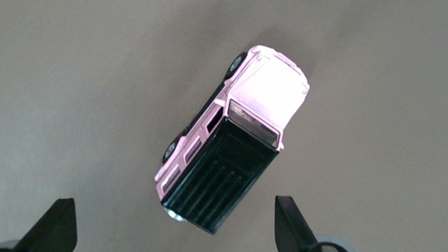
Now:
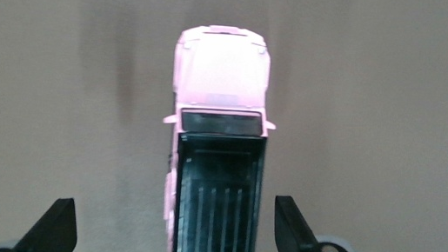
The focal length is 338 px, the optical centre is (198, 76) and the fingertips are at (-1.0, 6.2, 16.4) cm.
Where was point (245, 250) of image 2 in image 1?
[216, 219]
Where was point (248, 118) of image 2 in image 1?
[270, 132]
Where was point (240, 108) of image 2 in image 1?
[268, 121]
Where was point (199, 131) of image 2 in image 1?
[236, 121]
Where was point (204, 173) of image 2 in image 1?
[224, 153]
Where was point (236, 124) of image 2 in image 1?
[261, 131]
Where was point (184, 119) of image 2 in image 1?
[230, 107]
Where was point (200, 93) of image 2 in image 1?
[248, 95]
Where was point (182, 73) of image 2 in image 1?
[244, 74]
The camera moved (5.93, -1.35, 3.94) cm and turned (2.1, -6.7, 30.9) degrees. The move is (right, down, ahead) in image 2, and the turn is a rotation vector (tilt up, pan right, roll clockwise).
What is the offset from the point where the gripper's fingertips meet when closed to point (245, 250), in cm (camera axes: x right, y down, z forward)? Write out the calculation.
Same point in image 1: (216, 219)
Lens distortion: small
With the camera's turn undone = (216, 219) rotated by (-2.1, 6.7, -30.9) degrees = (333, 196)
Disparity in x = 333 − 245 = 88 px
Pixels from centre = 333 − 198 = 135 px
Depth = (focal length × move right − pixels from centre × move ahead) ÷ disparity = (338 × 5.93 − 135 × 3.94) ÷ 88 = (2004.34 − 531.9) ÷ 88 = 1472.44 ÷ 88 = 16.7 cm
Right of the camera = (x − centre x) × depth ÷ focal length = (245 − 198) × 16.7 ÷ 338 = 2.3 cm
Down from the camera = (y − centre y) × depth ÷ focal length = (250 − 76) × 16.7 ÷ 338 = 8.6 cm
From the fingertips = (right, down, depth) − fingertips = (2.3, 8.6, 16.7) − (-1.0, 6.2, 16.4) = (3.3, 2.4, 0.3) cm
Between the fingers? no
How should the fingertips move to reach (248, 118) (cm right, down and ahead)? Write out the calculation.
Same point in image 1: (270, 132)
Lens distortion: small
With the camera's turn undone = (270, 132) rotated by (-2.1, 6.7, -30.9) degrees = (334, 89)
Disparity in x = 334 − 248 = 86 px
Pixels from centre = 334 − 198 = 136 px
Depth = (focal length × move right − pixels from centre × move ahead) ÷ disparity = (338 × 5.93 − 136 × 3.94) ÷ 86 = (2004.34 − 535.84) ÷ 86 = 1468.5 ÷ 86 = 17.1 cm
Right of the camera = (x − centre x) × depth ÷ focal length = (248 − 198) × 17.1 ÷ 338 = 2.5 cm
Down from the camera = (y − centre y) × depth ÷ focal length = (118 − 76) × 17.1 ÷ 338 = 2.1 cm
From the fingertips = (right, down, depth) − fingertips = (2.5, 2.1, 17.1) − (-1.0, 6.2, 16.4) = (3.5, -4.1, 0.7) cm
Between the fingers? no
